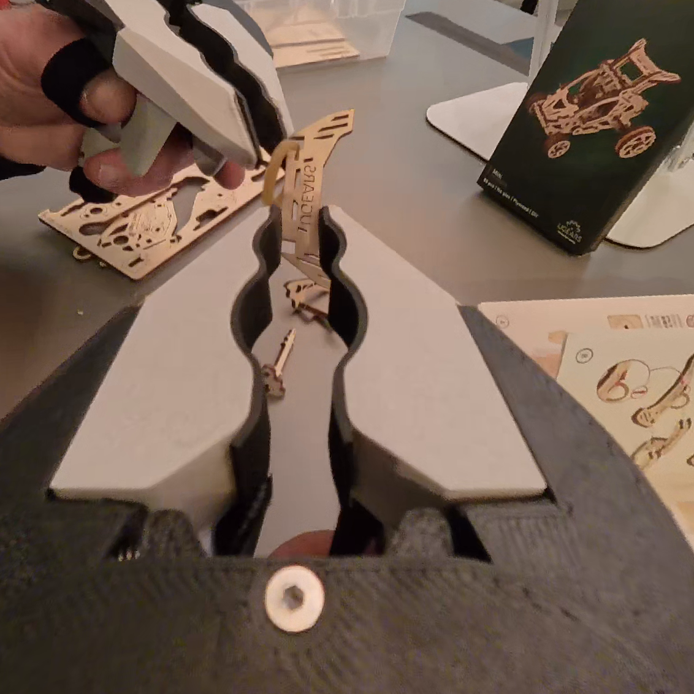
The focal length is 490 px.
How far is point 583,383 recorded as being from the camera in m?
0.202

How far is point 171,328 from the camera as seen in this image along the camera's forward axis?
0.086 metres

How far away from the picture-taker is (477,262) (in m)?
0.330

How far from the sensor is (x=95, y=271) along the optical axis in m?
0.280

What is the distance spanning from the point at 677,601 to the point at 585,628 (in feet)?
0.047

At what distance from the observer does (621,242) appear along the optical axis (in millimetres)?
357

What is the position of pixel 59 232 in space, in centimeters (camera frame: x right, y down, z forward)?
(-18.1, -7.4, 28.5)

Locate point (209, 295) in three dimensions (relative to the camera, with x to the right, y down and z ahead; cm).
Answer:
(-2.8, -1.1, 9.4)

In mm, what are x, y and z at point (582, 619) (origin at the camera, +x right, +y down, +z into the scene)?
(22, 25, 57)

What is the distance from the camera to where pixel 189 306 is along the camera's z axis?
0.091 metres

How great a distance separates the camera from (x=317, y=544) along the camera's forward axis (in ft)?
0.700

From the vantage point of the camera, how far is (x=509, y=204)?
358 millimetres

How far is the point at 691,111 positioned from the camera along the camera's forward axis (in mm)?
267
